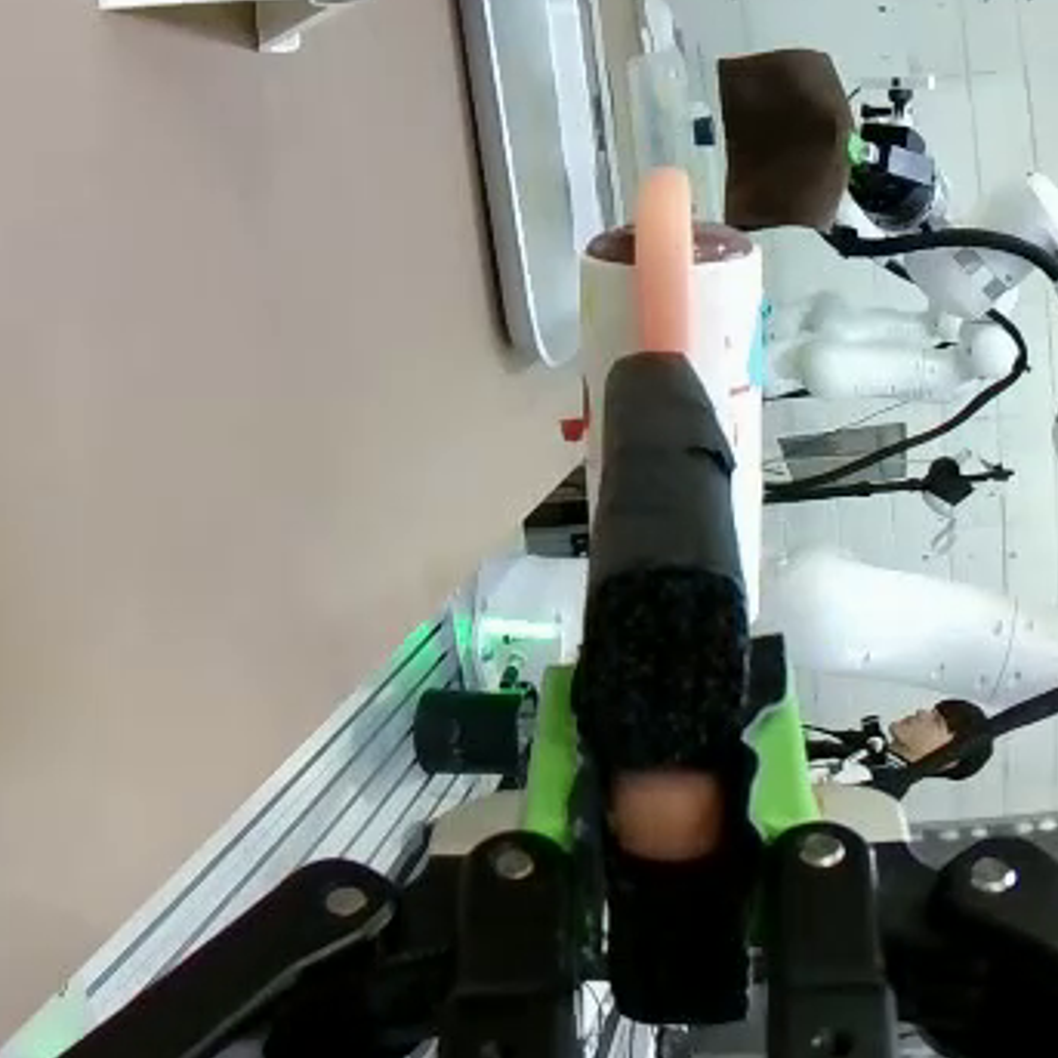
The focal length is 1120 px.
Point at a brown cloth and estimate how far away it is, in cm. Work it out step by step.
Location: (785, 109)
Edges: (785, 50), (785, 223)
Size in pixels = 223 - 50 = 173 px
Physical size ~ 15.3 cm
Depth = focal length * physical size / size in pixels = 1120 * 15.3 / 173 = 99.1 cm
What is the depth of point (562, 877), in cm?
9.8
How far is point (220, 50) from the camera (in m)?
0.48
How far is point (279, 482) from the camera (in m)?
0.51
